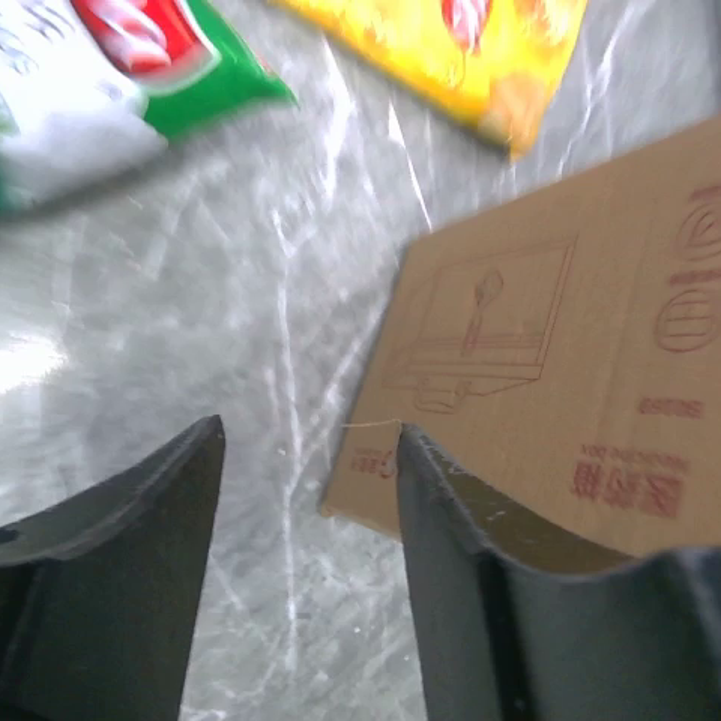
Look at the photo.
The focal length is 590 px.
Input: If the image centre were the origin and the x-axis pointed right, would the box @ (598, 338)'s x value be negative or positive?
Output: positive
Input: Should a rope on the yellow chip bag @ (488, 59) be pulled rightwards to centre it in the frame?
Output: no
